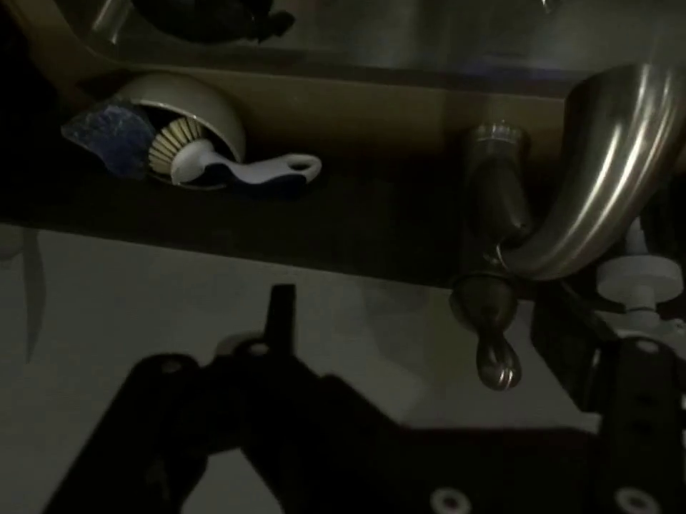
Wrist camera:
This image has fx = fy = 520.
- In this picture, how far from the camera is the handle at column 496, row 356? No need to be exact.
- 0.32 meters.
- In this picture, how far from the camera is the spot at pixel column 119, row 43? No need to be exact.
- 0.46 meters.
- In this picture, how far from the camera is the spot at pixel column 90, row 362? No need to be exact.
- 0.50 meters.
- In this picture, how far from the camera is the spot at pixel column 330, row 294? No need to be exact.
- 0.52 meters.
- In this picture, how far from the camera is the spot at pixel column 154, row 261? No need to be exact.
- 0.54 meters.
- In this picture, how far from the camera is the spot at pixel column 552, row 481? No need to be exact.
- 0.08 meters.
